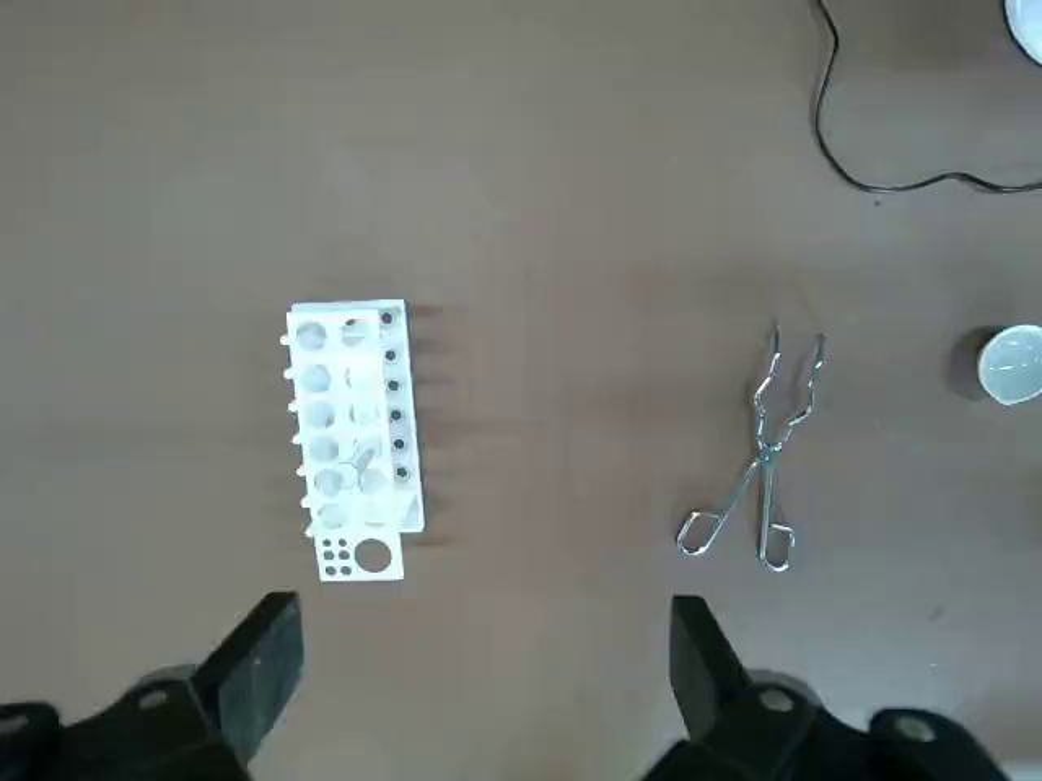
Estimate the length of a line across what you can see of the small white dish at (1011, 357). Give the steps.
Physical size ≈ 6.6 cm
Edges: (1009, 327), (1009, 404)
Size in pixels = 404 − 327 = 77 px
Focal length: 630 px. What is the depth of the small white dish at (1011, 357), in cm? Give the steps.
Depth = focal length × physical size / size in pixels = 630 × 6.6 / 77 = 54.0 cm
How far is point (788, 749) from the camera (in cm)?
8.5
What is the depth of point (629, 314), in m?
0.555
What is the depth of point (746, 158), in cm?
52.0
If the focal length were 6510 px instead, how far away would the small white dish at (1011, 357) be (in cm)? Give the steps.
Depth = focal length × physical size / size in pixels = 6510 × 6.6 / 77 = 558.0 cm
